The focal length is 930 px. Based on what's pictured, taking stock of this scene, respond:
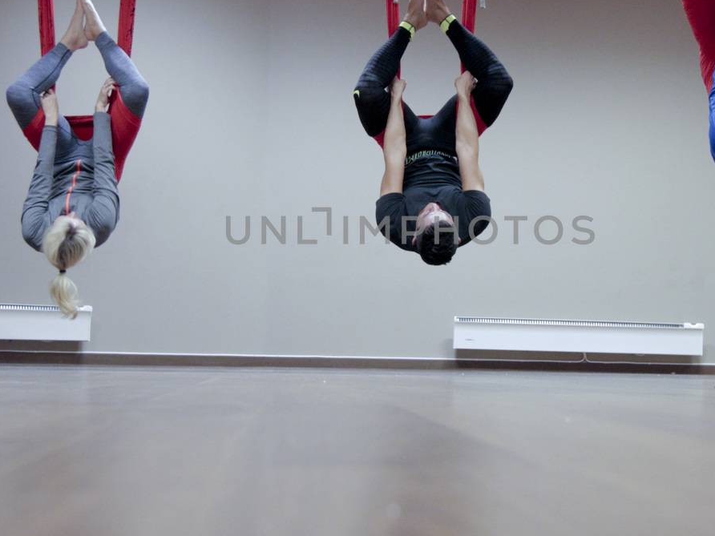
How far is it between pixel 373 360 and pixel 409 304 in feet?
1.38

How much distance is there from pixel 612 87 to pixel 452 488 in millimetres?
5657

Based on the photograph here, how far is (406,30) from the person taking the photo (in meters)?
3.43

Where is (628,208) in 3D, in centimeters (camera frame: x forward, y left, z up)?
(604, -179, 39)

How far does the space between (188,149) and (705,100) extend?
344 centimetres

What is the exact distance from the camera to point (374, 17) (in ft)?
20.0

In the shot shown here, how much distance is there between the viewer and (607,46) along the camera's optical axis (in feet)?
20.1

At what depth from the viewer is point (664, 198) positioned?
19.9ft

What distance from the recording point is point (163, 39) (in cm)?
591

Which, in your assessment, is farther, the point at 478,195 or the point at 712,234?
the point at 712,234

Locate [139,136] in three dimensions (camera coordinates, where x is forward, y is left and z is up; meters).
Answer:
(5.79, 1.34, 0.81)

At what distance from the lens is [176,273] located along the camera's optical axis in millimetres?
5905

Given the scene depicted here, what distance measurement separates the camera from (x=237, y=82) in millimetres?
5991

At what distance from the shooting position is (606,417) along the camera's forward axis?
1845 millimetres

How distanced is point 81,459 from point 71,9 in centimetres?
543

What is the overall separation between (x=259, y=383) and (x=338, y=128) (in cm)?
308

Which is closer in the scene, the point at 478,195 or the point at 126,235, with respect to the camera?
the point at 478,195

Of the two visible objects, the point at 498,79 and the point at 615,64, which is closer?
the point at 498,79

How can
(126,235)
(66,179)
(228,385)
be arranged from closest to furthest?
(228,385) < (66,179) < (126,235)

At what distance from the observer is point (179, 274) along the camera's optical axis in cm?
590

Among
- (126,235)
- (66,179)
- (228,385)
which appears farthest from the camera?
(126,235)

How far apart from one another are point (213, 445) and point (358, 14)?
17.1ft

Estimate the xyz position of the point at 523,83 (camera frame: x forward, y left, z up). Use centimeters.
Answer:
(608, -110, 122)
